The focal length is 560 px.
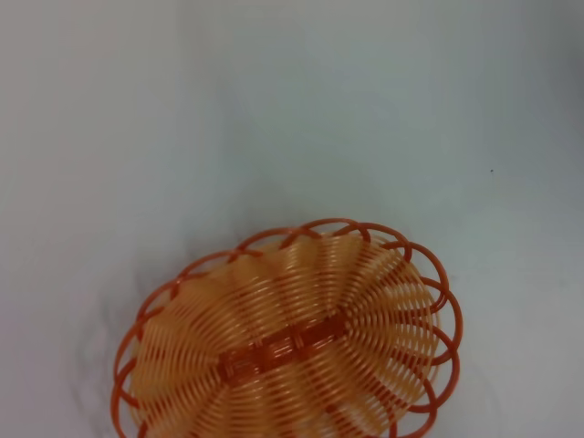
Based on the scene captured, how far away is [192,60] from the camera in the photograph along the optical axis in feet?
0.978

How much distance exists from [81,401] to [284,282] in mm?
128

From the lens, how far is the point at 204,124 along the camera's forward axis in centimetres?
30.0

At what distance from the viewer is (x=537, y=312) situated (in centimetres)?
31.2

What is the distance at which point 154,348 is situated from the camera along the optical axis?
0.930ft

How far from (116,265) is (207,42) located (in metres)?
0.129

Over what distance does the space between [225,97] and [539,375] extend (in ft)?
0.758

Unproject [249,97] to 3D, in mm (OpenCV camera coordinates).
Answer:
(-22, -69, 300)

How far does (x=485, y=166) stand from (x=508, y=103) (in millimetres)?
36

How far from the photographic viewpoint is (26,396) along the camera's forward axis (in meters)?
0.304

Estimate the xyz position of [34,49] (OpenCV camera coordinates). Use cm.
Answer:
(-13.4, -9.2, 29.5)

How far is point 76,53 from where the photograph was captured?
0.972 feet

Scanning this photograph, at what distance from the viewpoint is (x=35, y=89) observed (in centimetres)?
29.7

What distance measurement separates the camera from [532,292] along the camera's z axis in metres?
0.311

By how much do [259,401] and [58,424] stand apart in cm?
11.3

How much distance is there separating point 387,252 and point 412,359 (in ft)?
0.186

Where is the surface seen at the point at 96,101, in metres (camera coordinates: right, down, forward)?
(-0.103, -0.066, 0.298)

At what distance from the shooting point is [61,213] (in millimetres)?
301
